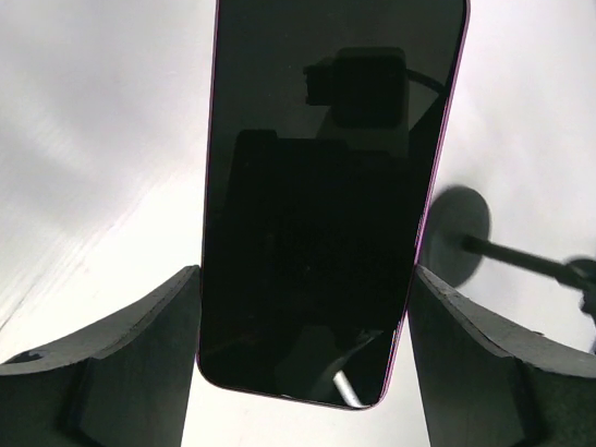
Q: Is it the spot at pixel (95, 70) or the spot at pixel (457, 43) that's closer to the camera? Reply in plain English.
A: That would be the spot at pixel (457, 43).
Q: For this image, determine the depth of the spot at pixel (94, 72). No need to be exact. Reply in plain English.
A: Maybe 23 cm.
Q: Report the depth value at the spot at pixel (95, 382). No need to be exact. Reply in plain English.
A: 7 cm or so.
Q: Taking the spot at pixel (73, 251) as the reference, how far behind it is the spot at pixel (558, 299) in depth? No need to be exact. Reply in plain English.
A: Looks like 42 cm.
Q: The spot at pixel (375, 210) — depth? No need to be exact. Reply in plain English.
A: About 13 cm from the camera.
